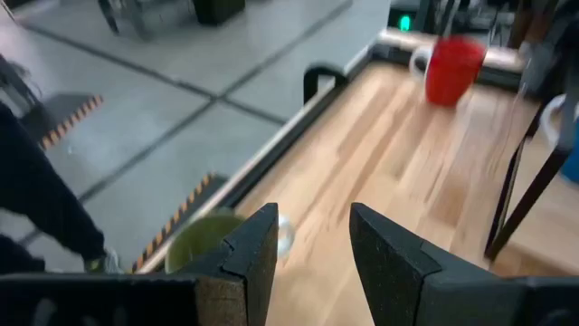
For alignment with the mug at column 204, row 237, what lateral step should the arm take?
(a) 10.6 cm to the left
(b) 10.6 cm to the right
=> (a) 10.6 cm to the left
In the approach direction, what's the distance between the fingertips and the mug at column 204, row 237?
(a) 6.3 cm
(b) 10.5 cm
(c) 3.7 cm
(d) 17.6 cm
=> (d) 17.6 cm
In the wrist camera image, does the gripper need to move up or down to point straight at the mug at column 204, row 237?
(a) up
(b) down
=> (b) down
